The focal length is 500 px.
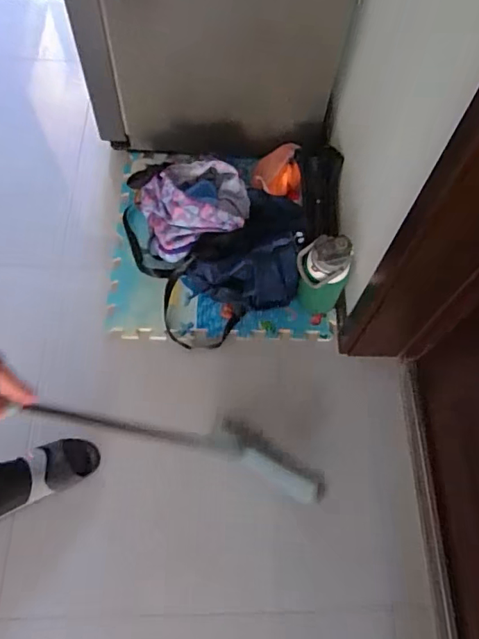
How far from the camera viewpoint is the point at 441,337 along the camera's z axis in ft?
3.634

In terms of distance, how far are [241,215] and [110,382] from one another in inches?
20.66

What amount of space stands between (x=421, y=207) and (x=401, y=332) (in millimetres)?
397

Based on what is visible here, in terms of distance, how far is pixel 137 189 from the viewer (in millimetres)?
1378

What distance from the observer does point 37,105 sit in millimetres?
1877

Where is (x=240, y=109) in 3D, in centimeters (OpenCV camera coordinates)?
(0.4, -61.5, 144.8)

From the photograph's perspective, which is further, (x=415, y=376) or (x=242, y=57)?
(x=242, y=57)

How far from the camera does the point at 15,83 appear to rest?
187.3 centimetres

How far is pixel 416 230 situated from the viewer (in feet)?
2.923

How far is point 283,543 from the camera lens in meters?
1.129

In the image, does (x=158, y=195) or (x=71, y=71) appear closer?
(x=158, y=195)

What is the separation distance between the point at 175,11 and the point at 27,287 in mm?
858

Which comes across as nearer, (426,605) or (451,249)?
(451,249)

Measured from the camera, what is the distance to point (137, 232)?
4.471ft

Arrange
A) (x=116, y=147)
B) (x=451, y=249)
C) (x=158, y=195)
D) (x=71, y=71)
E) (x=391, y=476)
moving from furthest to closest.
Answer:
(x=71, y=71)
(x=116, y=147)
(x=158, y=195)
(x=391, y=476)
(x=451, y=249)

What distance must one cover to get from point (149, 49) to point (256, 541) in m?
1.356

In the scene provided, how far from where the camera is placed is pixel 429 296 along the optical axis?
40.59 inches

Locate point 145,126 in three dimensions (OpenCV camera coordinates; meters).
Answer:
(-0.282, -0.579, 1.494)

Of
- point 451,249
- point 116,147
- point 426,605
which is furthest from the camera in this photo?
point 116,147

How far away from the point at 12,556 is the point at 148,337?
539 mm

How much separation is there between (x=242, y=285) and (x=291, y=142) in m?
0.471

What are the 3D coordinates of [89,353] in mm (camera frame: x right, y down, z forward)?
(-366, 81, 1242)

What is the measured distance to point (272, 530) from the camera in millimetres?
1142
